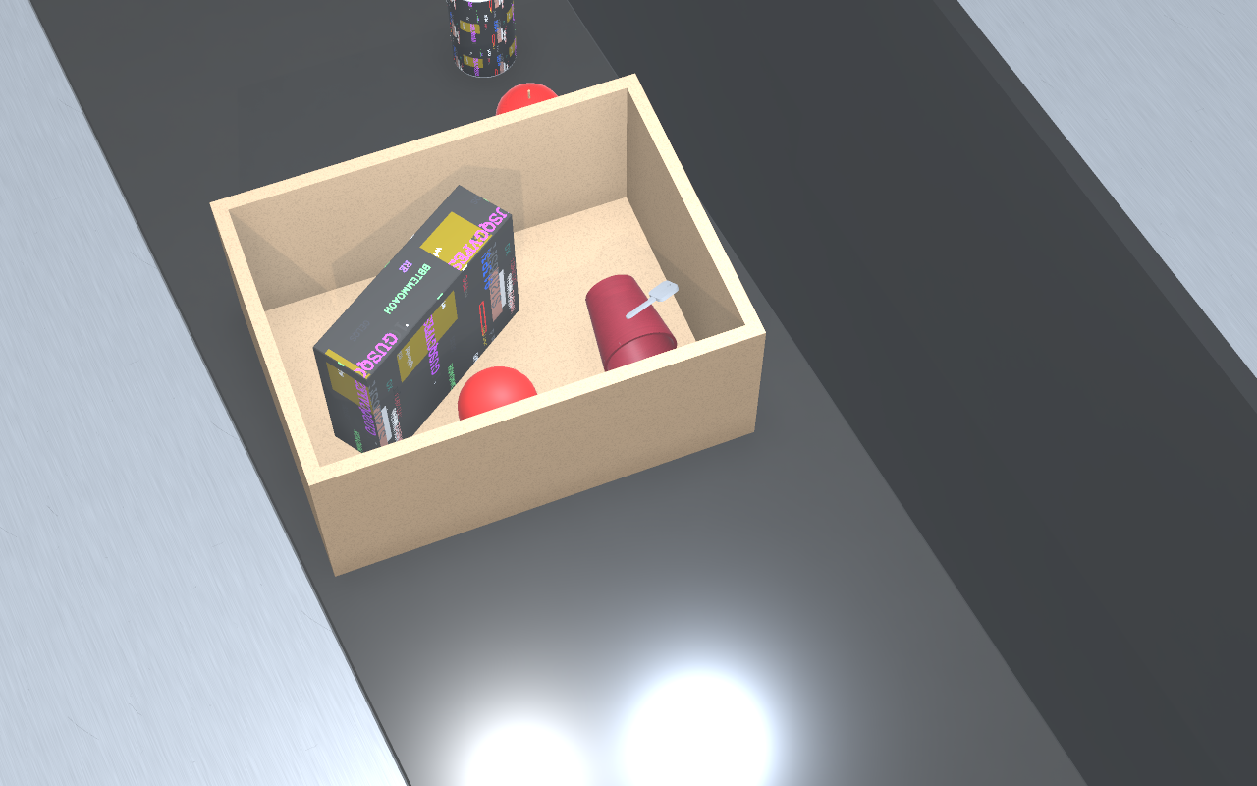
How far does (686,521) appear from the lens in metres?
1.77

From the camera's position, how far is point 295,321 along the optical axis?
187.2 centimetres

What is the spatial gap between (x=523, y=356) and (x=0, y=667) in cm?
91.8

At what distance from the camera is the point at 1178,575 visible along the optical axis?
1.85m

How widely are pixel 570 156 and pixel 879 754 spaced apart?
2.027ft

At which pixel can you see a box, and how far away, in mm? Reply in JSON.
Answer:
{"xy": [419, 323], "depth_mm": 1694}

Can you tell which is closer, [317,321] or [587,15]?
[317,321]

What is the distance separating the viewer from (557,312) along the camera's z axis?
6.160 feet

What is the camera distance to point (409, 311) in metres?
1.69

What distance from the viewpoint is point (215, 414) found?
256.2 cm

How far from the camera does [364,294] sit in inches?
67.01

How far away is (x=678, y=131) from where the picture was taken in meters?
2.65

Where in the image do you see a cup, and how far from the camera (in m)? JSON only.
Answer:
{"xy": [622, 331], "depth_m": 1.788}

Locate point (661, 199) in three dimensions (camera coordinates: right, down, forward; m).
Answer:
(0.030, -0.176, 1.814)

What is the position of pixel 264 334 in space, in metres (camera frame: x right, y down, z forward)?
(-0.305, -0.049, 1.667)

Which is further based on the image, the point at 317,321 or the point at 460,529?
the point at 317,321

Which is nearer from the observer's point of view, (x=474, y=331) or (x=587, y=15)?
(x=474, y=331)

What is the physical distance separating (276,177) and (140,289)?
0.77m

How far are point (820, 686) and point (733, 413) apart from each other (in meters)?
0.26
